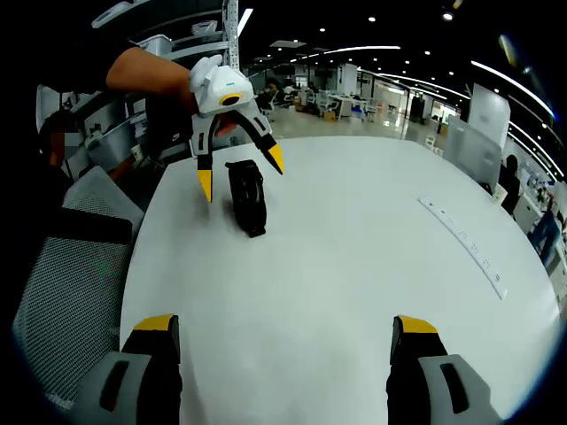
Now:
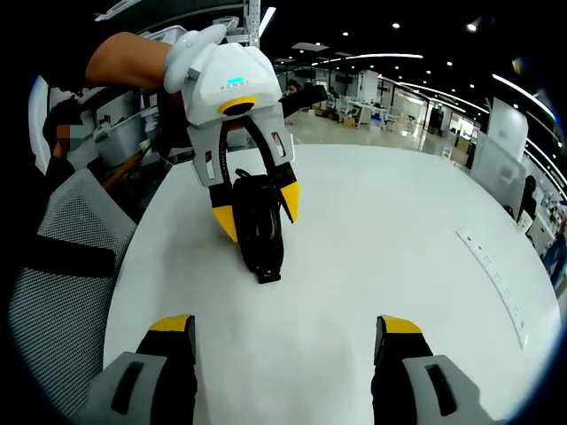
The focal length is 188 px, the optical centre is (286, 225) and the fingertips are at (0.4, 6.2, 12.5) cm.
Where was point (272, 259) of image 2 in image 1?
[259, 220]
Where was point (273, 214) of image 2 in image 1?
[258, 185]
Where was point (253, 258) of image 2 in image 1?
[244, 221]
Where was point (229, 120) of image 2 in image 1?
[221, 113]
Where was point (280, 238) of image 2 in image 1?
[263, 203]
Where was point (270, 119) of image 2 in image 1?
[252, 110]
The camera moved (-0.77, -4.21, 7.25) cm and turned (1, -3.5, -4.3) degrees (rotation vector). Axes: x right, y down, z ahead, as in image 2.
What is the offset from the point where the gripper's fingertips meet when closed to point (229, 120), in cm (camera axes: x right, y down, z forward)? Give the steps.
In image 1: (221, 113)
Lens distortion: too large to triangulate
Estimated depth ≈ 15.3 cm
Right of the camera ≈ -5.4 cm
Down from the camera ≈ -10.0 cm
From the fingertips = (right, down, depth) - fingertips = (-5.4, -10.0, 15.3) - (0.4, 6.2, 12.5) = (-5.8, -16.2, 2.8) cm
If I closed now, would that point be between the fingertips? no
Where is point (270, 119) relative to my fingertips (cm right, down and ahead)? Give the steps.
In image 1: (252, 110)
Lens distortion: too large to triangulate
Estimated depth ≈ 15.5 cm
Right of the camera ≈ -1.5 cm
Down from the camera ≈ -9.9 cm
From the fingertips = (right, down, depth) - fingertips = (-1.5, -9.9, 15.5) - (0.4, 6.2, 12.5) = (-1.9, -16.1, 3.0) cm
If I closed now, would that point be between the fingertips? no
